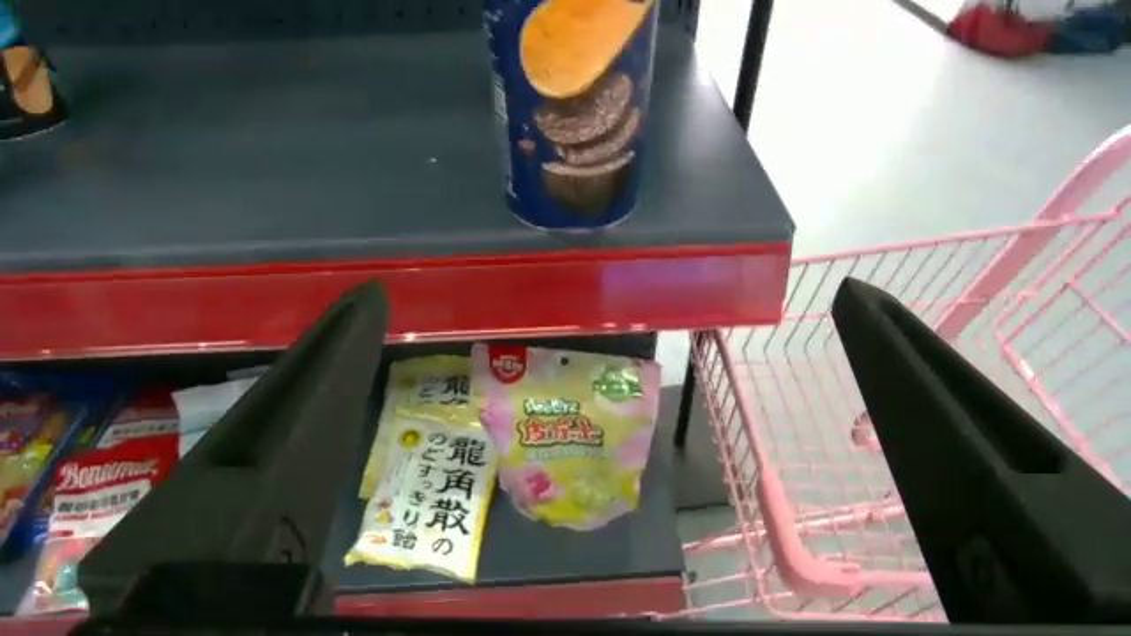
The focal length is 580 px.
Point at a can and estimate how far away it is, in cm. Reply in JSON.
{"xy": [571, 45], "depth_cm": 20.2}
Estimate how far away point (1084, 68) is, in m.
2.666
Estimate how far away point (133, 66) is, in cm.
43.2
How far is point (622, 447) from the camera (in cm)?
52.1
